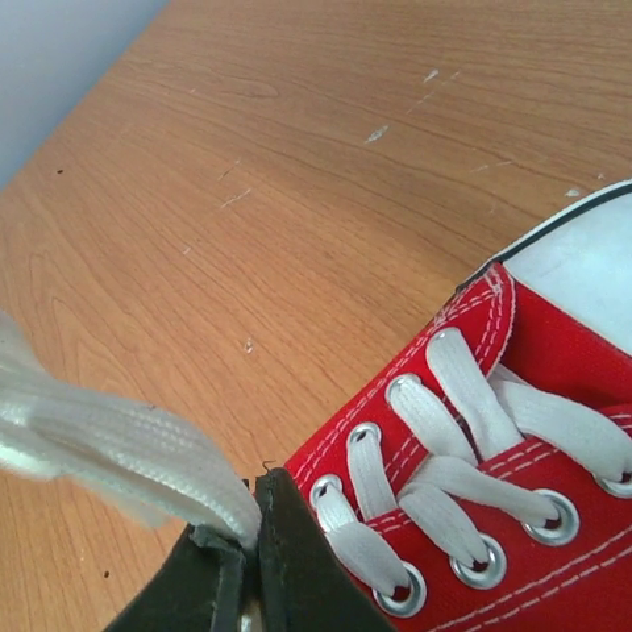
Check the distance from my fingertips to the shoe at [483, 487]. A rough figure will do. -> My estimate: 5 cm.
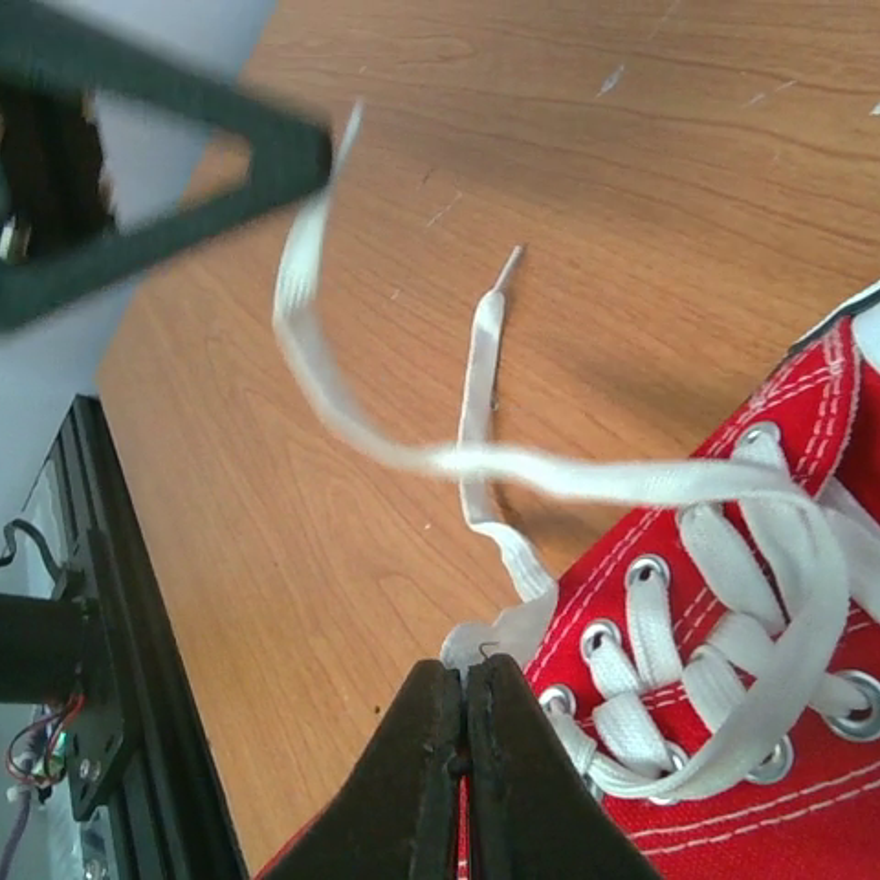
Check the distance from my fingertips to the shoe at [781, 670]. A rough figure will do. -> My estimate: 5 cm.
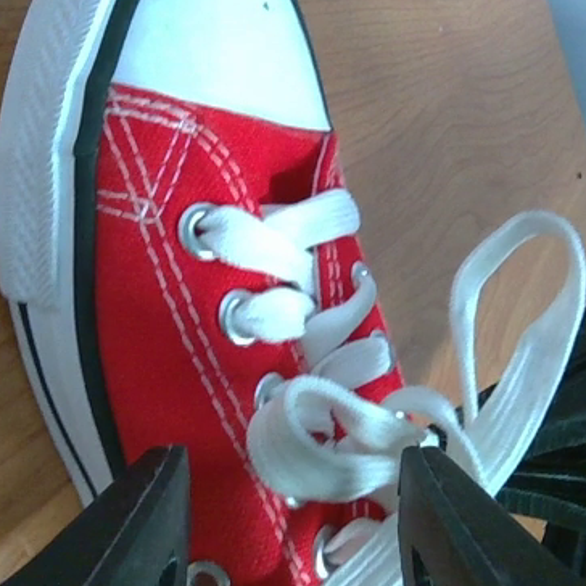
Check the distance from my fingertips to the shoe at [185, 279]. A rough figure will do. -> My estimate: 4 cm.
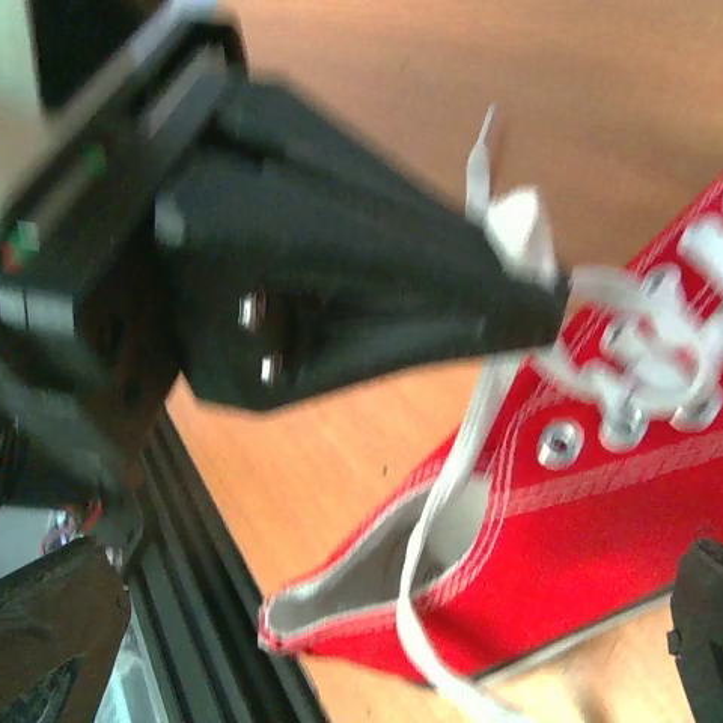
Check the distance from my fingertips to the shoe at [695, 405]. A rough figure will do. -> My estimate: 8 cm.
